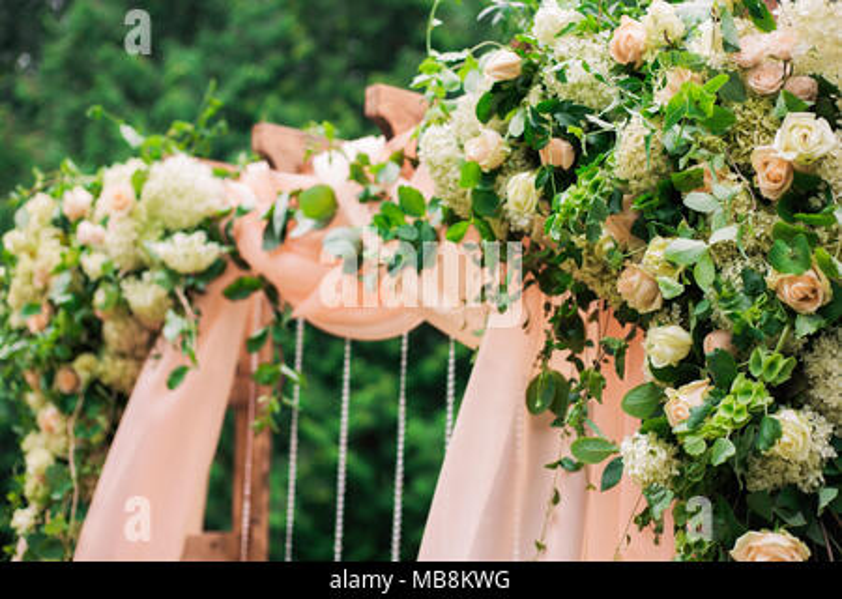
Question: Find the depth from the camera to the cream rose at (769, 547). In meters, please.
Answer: Approximately 1.42 metres

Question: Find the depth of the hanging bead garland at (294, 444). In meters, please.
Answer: Approximately 2.49 metres

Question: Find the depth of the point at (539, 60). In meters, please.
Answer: Approximately 1.64 metres

